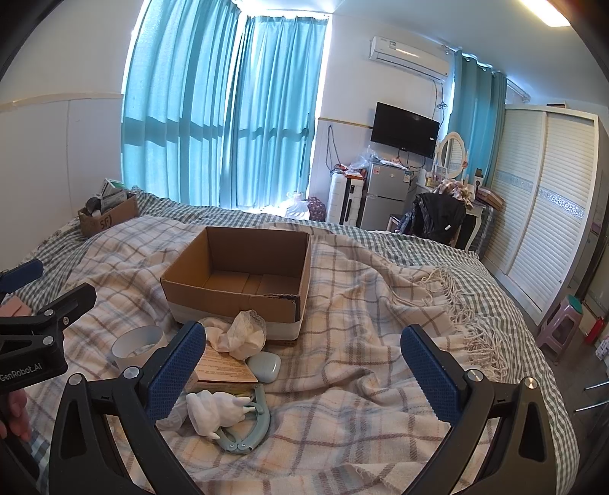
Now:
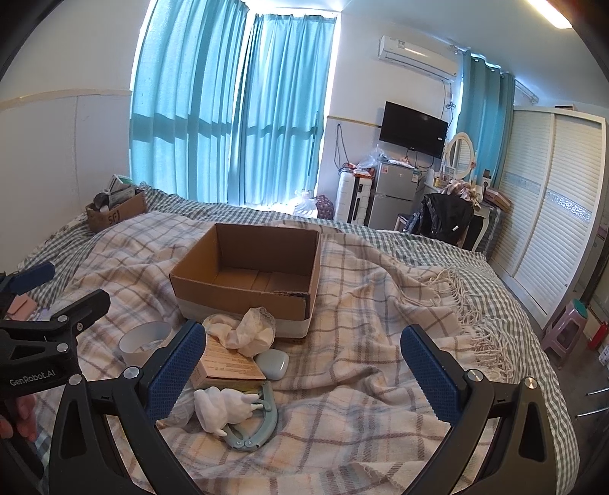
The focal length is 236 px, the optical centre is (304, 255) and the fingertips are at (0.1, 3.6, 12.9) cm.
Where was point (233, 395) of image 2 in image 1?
[225, 398]
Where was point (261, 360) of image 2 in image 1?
[252, 363]
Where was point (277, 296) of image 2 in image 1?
[267, 299]
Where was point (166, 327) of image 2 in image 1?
[158, 331]
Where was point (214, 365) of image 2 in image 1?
[204, 369]
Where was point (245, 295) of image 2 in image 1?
[235, 298]
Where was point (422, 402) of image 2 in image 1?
[414, 403]
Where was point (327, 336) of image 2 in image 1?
[319, 338]
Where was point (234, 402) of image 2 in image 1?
[226, 405]
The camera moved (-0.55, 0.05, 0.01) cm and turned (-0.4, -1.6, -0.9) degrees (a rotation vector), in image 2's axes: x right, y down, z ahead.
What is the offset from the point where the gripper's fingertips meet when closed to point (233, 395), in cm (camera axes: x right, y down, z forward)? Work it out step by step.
Same point in image 1: (225, 398)
Lens distortion: too large to triangulate
Depth ≈ 21.4 cm
Right of the camera ≈ -7.7 cm
Down from the camera ≈ 15.2 cm
From the fingertips = (right, down, depth) - fingertips = (-7.7, 15.2, 21.4) - (0.1, 3.6, 12.9) = (-7.8, 11.6, 8.5) cm
Between the fingers? no
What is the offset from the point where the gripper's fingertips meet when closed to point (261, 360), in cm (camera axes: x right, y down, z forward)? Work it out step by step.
Same point in image 1: (252, 363)
Lens distortion: small
With the camera's turn undone = (252, 363) rotated by (0.4, 1.6, 0.9) degrees = (257, 360)
Shift in x = 257 - 261 = -4 px, too small to triangulate
Depth ≈ 31.1 cm
Right of the camera ≈ -6.2 cm
Down from the camera ≈ 15.1 cm
From the fingertips = (right, down, depth) - fingertips = (-6.2, 15.1, 31.1) - (0.1, 3.6, 12.9) = (-6.3, 11.5, 18.2) cm
Between the fingers? no
